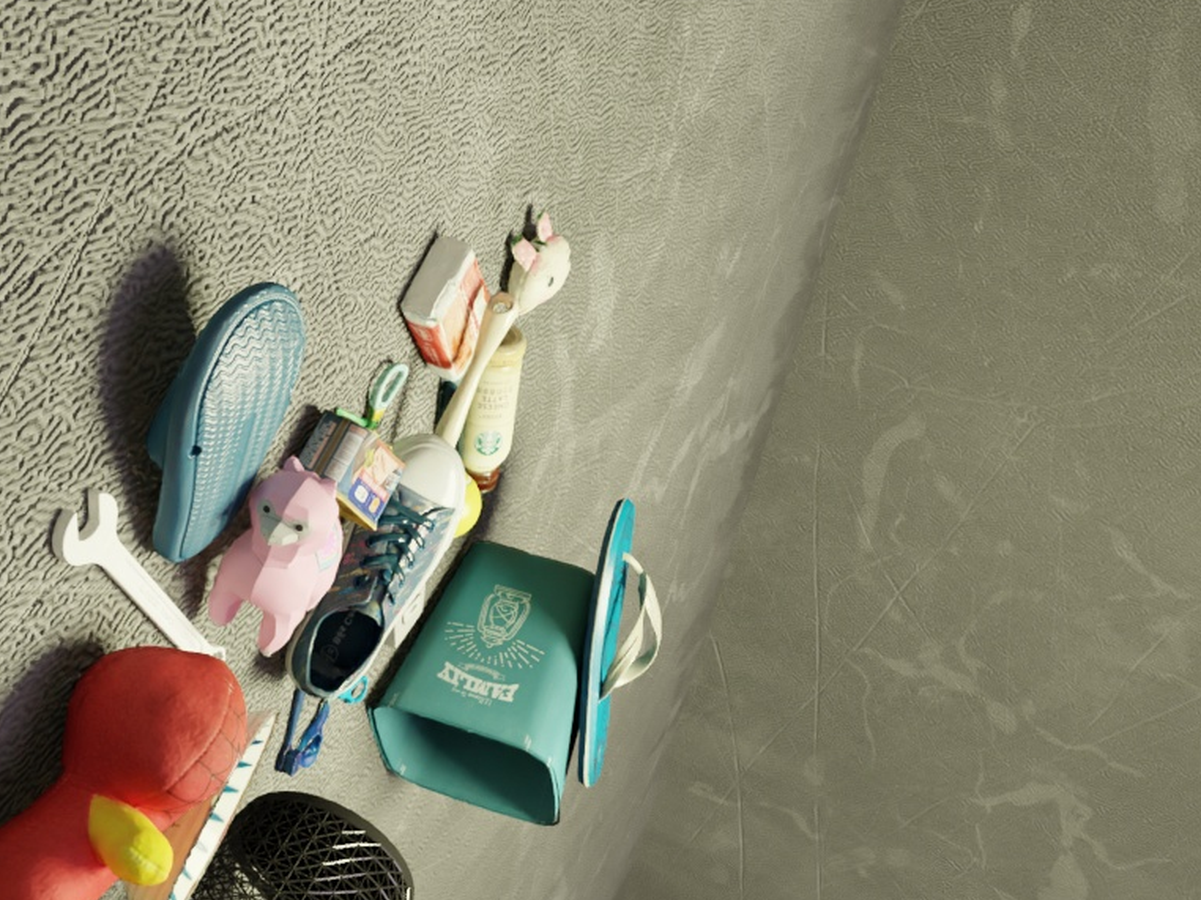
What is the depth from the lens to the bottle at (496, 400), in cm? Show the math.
Edges: (522, 333), (474, 479)
Actual size across the line of sight ≈ 14.0 cm
Size in pixels = √((522 − 474)² + (479 − 333)²) = 154 px
Focal length ≈ 1450 px
Depth = focal length × actual size / size in pixels = 1450 × 14.0 / 154 = 131.8 cm
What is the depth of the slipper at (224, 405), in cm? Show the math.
Edges: (289, 289), (153, 550)
Actual size across the line of sight ≈ 17.9 cm
Size in pixels = √((289 − 153)² + (550 − 289)²) = 294 px
Depth = focal length × actual size / size in pixels = 1450 × 17.9 / 294 = 88.3 cm
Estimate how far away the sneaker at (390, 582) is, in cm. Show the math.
Edges: (447, 441), (315, 697)
Actual size across the line of sight ≈ 22.9 cm
Size in pixels = √((447 − 315)² + (697 − 441)²) = 288 px
Depth = focal length × actual size / size in pixels = 1450 × 22.9 / 288 = 115.3 cm
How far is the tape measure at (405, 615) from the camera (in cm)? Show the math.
Edges: (426, 588), (389, 643)
Actual size across the line of sight ≈ 6.3 cm
Size in pixels = √((426 − 389)² + (643 − 588)²) = 66 px
Depth = focal length × actual size / size in pixels = 1450 × 6.3 / 66 = 138.4 cm
